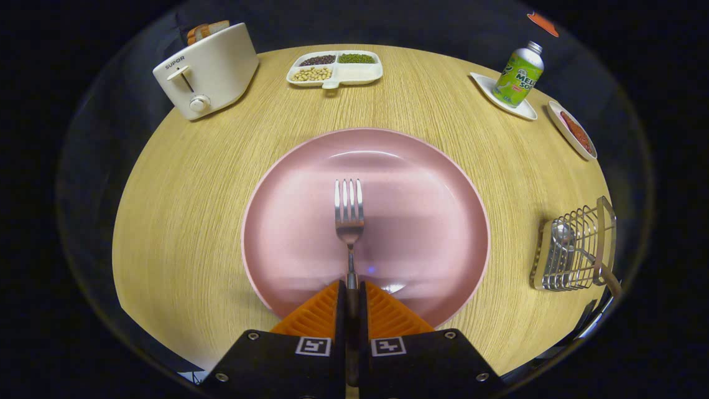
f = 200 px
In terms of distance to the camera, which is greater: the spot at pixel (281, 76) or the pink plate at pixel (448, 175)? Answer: The spot at pixel (281, 76).
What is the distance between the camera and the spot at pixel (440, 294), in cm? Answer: About 14.2 centimetres.
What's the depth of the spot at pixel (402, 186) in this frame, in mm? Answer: About 186 millimetres.
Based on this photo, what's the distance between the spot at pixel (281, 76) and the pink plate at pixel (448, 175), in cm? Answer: About 35.4 centimetres.
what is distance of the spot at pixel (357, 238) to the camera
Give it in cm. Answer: About 15.6 centimetres.
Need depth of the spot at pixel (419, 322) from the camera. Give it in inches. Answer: About 3.2 inches.
